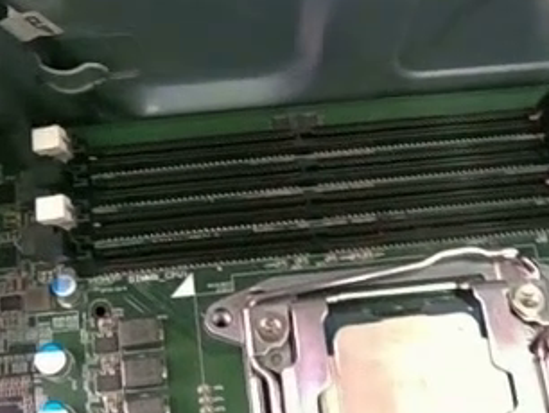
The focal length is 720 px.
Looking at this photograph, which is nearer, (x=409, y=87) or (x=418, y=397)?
(x=418, y=397)

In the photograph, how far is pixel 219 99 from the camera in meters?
0.214

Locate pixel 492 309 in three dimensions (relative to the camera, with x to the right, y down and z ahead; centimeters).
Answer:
(5.7, 2.7, 19.0)

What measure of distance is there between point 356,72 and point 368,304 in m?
0.067

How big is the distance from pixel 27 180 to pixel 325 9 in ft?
0.309

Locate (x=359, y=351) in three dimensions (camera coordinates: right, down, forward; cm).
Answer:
(2.2, 3.7, 18.2)

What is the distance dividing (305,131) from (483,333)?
7.5 centimetres

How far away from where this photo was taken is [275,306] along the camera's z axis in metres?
0.187

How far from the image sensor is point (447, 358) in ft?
0.598

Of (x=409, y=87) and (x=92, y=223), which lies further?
(x=409, y=87)

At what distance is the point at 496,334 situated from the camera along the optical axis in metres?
0.187

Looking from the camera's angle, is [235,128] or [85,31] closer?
[85,31]

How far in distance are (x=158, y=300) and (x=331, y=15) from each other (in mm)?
86

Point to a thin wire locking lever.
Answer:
(478, 252)

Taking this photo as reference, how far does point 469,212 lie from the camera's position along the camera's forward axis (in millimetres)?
205

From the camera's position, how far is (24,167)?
0.204 metres

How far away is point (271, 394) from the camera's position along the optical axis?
17.9cm

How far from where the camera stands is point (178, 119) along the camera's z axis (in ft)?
0.695
